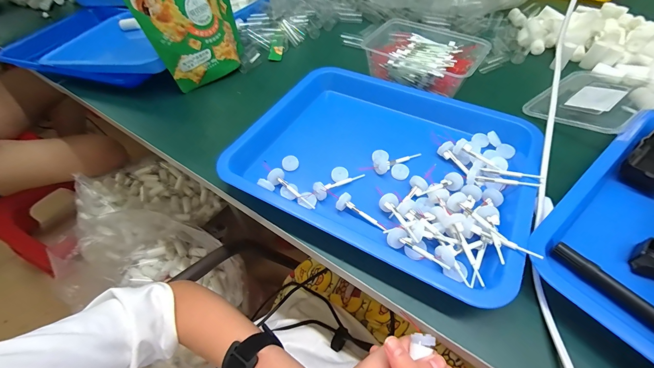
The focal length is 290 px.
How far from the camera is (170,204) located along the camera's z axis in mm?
833

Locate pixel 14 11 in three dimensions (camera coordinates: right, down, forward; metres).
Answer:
(-0.838, -0.461, 0.766)

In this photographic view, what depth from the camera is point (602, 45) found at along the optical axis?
0.45 m

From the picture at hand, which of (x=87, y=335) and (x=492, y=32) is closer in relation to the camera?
(x=87, y=335)

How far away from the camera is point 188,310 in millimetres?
331

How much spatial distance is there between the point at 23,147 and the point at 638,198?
120.9cm

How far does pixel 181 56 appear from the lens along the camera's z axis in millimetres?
445

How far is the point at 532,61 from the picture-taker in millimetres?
496

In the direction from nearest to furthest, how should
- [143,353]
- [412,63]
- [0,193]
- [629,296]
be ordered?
[629,296], [143,353], [412,63], [0,193]

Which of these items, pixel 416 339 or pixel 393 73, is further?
pixel 393 73

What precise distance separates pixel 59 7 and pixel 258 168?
2.880 ft

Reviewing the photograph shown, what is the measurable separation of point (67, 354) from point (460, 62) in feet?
1.83

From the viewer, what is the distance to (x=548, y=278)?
246 millimetres

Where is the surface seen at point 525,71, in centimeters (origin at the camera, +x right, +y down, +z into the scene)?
(33.9, -19.2, 48.7)

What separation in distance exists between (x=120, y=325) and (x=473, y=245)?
342 millimetres

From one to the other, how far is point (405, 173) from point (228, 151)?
217 mm

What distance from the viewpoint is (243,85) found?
50.4 centimetres

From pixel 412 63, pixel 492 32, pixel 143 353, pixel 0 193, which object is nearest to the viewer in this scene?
pixel 143 353

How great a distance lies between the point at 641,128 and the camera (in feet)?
1.13

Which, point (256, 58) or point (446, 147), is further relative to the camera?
point (256, 58)

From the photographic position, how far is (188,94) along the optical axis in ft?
1.61

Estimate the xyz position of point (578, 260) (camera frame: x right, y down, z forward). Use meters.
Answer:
(0.233, 0.071, 0.265)

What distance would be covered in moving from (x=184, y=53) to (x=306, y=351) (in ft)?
1.58
